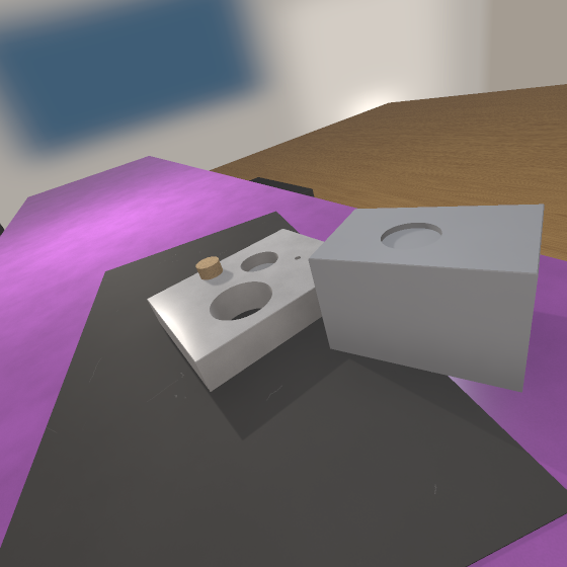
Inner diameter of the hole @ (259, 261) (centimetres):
3.8 centimetres
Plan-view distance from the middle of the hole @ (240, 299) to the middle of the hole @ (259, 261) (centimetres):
6.4 centimetres
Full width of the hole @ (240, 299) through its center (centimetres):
5.4 centimetres
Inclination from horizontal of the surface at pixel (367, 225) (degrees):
0 deg
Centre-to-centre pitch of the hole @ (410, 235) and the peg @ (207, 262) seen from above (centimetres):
19.4 centimetres
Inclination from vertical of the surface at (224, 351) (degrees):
1 deg
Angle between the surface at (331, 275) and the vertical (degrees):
0 deg
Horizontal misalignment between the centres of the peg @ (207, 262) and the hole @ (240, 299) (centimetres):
7.0 centimetres
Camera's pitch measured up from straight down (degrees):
60 deg
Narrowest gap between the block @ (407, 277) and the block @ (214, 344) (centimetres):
0.6 centimetres
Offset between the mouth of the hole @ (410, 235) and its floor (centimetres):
0.4 centimetres
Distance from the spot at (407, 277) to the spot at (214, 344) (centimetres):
13.7 centimetres
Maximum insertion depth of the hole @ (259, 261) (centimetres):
1.3 centimetres
